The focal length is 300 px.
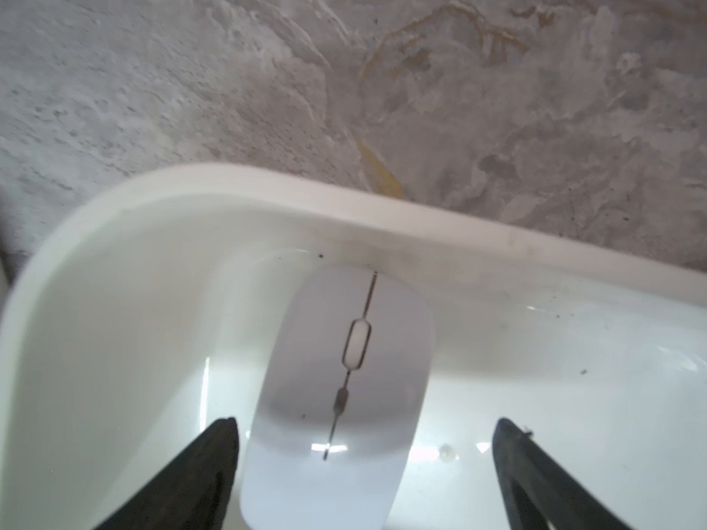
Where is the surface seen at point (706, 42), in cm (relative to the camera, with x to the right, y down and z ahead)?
(13.5, -7.9, 10.9)

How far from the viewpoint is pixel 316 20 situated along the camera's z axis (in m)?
0.122

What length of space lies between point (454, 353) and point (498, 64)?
11.0 centimetres

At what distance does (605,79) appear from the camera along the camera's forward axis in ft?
0.371

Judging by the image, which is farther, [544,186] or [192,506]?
[544,186]

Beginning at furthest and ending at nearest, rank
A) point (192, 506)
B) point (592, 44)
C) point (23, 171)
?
point (23, 171) > point (592, 44) > point (192, 506)

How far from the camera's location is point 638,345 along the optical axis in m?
0.119

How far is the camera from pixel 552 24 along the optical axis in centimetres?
11.3

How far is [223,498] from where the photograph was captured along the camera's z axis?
8.7 cm

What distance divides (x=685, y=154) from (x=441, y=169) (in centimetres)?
9.4

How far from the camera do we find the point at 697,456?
12.1 cm

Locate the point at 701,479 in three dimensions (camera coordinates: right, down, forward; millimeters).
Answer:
(146, 84, 122)

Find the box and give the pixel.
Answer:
[249, 181]

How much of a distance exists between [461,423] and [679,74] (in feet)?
0.506

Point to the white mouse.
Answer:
(348,370)

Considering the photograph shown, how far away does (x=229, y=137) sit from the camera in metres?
0.129

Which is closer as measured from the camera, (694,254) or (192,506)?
(192,506)

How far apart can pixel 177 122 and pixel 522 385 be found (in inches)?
7.05

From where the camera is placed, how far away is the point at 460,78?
118 mm
